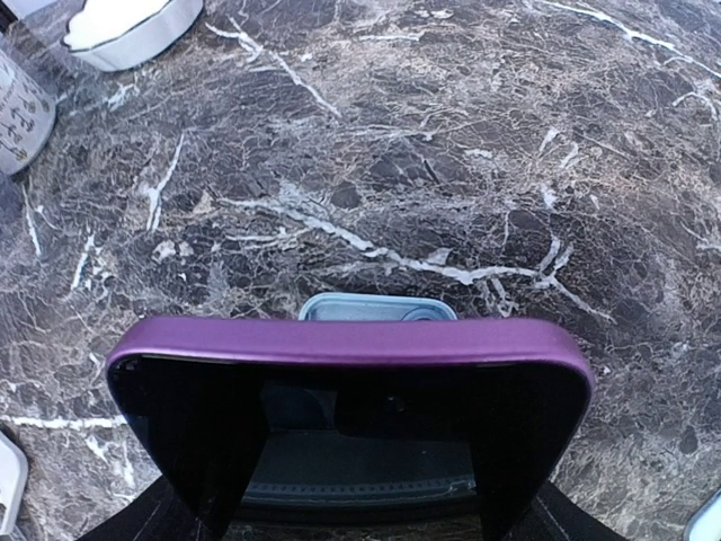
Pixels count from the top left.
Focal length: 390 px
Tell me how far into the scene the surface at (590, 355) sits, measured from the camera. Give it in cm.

About 17.0cm.

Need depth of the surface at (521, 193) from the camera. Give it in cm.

About 19.7cm.

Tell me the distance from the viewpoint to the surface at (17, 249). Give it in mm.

About 230mm.

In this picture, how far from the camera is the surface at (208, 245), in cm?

About 20.9cm.

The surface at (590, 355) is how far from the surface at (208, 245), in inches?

About 8.5in.

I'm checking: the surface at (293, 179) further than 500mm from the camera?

Nope.

